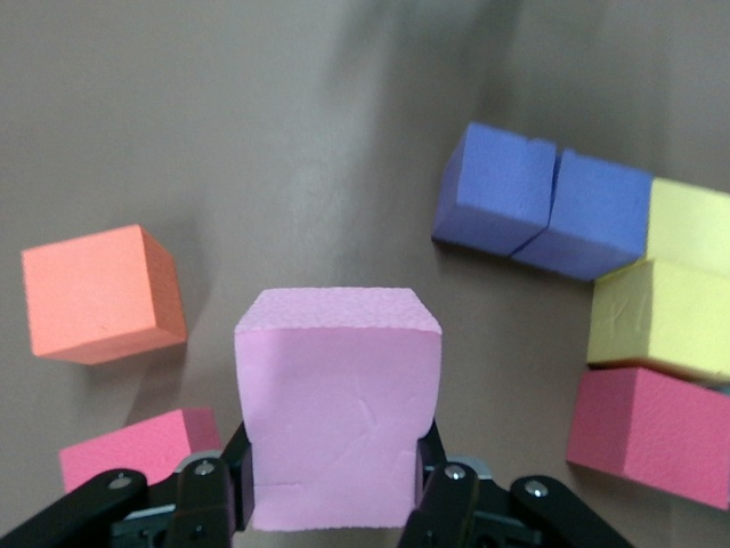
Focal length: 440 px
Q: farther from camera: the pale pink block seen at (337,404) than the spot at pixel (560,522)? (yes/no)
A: Yes
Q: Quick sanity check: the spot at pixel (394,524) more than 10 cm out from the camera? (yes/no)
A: Yes
